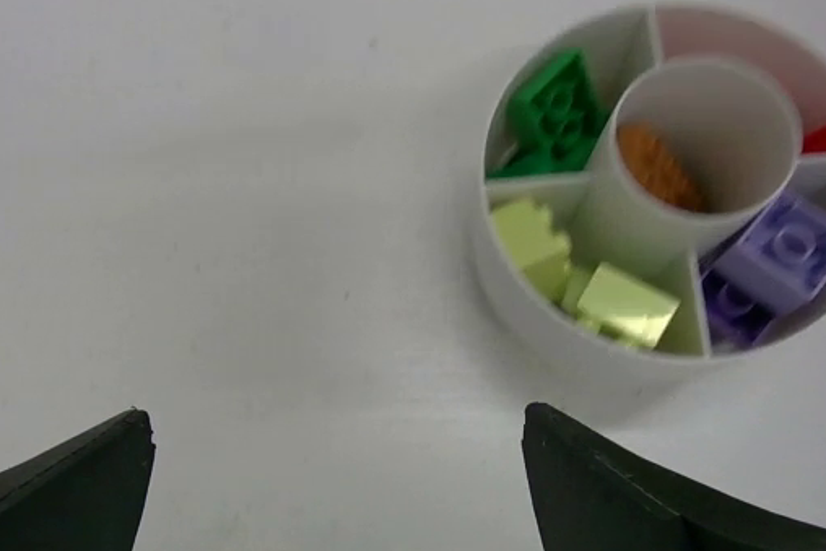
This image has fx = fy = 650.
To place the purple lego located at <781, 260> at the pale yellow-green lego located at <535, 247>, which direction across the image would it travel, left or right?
left
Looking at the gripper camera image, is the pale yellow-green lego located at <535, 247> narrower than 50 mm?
yes
